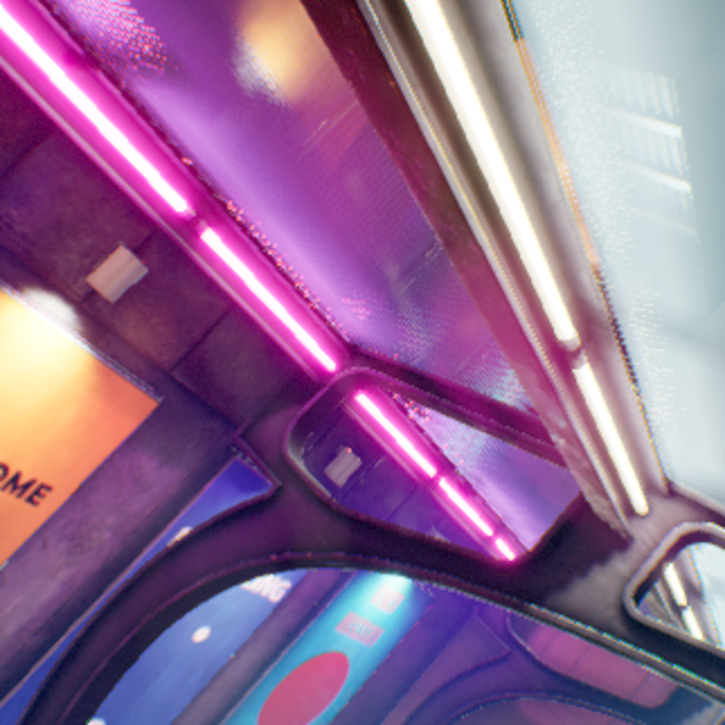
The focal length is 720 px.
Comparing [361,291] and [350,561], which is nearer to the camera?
[350,561]

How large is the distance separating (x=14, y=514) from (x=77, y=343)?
1.77 meters

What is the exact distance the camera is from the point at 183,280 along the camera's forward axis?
22.0 feet

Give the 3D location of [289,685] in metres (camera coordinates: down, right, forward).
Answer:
(4.82, -1.08, 11.10)

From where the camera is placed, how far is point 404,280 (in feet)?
30.2

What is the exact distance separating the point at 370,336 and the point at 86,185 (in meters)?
3.89

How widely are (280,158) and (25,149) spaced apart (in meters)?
2.25

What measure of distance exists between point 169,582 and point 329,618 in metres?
4.69

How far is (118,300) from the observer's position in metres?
6.39

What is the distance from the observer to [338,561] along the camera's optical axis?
19.8 feet

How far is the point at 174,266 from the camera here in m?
6.57

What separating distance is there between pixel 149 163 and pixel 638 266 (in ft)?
60.5

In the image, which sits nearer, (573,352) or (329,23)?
(329,23)

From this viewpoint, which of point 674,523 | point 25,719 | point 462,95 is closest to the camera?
point 462,95

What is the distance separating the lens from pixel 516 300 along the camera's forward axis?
3.09 m

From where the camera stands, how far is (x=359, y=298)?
825cm

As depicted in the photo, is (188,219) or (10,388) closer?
(188,219)

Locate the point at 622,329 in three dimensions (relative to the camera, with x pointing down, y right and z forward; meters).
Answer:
(-0.98, 7.39, 20.26)

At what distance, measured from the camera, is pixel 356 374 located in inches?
273

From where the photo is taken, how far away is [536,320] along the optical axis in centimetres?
327

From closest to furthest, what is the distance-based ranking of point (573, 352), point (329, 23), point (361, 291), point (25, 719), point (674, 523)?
point (329, 23)
point (573, 352)
point (674, 523)
point (25, 719)
point (361, 291)

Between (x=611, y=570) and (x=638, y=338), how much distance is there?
53.1ft

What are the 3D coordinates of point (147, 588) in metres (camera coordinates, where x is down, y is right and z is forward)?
(2.07, -1.97, 6.80)
